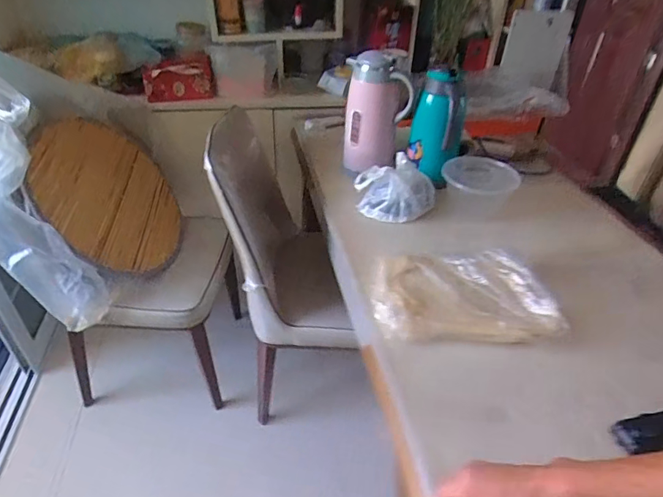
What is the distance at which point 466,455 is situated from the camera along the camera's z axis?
0.645 meters

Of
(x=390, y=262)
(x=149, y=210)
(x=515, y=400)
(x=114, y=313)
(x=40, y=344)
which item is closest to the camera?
(x=515, y=400)

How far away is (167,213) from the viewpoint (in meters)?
1.451

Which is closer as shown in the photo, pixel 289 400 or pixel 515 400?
pixel 515 400

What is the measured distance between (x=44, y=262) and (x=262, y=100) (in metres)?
0.885

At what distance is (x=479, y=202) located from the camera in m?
1.039

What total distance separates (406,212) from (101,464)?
4.146 ft

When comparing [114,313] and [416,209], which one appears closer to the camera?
[416,209]

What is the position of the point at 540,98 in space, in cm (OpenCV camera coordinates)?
(67.5, -48.5, 146.3)

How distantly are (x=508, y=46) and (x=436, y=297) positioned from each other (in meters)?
1.302

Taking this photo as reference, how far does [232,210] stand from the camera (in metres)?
1.013

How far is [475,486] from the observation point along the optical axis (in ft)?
1.543

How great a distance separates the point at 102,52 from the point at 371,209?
3.613 feet

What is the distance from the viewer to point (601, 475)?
0.422m

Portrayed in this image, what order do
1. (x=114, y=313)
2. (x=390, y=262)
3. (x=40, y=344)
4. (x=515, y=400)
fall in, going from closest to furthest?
(x=515, y=400), (x=390, y=262), (x=114, y=313), (x=40, y=344)

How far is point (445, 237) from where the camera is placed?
3.427ft

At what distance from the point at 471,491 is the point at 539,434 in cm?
24.3

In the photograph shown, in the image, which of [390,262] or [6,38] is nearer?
[390,262]

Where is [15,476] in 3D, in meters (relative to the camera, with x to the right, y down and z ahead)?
(-0.909, 0.657, 1.306)

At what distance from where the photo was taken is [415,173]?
1039 mm

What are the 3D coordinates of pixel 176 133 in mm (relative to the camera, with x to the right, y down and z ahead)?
(-521, -386, 1526)

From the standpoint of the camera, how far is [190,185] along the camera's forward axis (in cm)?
163.6

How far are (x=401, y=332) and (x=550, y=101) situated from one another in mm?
1162
